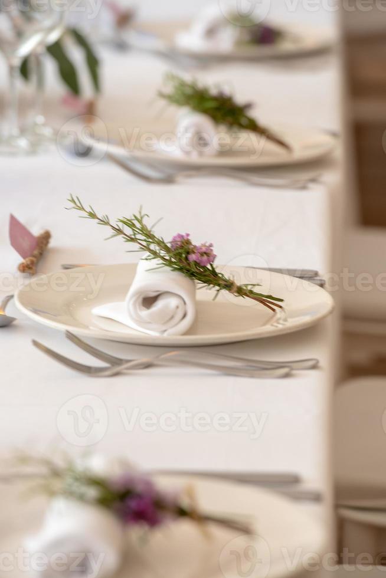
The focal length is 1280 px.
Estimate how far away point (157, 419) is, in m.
0.941
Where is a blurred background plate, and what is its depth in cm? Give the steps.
Location: (226, 157)
Opposite edges: (82, 141), (334, 148)
Size in the image = sqrt((334 - 82)^2 + (148 - 141)^2) = 252 px
Physical size ≈ 31.2 cm
Distance = focal length * physical size / size in the image = 1280 * 31.2 / 252 = 158.5 cm
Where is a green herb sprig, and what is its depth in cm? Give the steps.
Location: (172, 255)
Opposite edges: (69, 200), (280, 308)
Size in the image = sqrt((280 - 69)^2 + (308 - 200)^2) = 237 px
Physical size ≈ 19.3 cm
Distance = focal length * physical size / size in the image = 1280 * 19.3 / 237 = 104.2 cm
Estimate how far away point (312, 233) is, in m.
1.329
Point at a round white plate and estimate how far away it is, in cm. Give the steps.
Location: (211, 318)
Opposite edges: (15, 299), (331, 311)
Size in the image = sqrt((331 - 15)^2 + (311 - 299)^2) = 316 px
Physical size ≈ 26.5 cm
Distance = focal length * physical size / size in the image = 1280 * 26.5 / 316 = 107.3 cm
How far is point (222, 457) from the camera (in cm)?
89.4
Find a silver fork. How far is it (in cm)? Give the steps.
Location: (161, 362)
Opposite edges: (33, 344), (290, 371)
Size in the image = sqrt((290 - 33)^2 + (371 - 344)^2) = 258 px
Physical size ≈ 20.1 cm
Distance = focal length * physical size / size in the image = 1280 * 20.1 / 258 = 99.7 cm
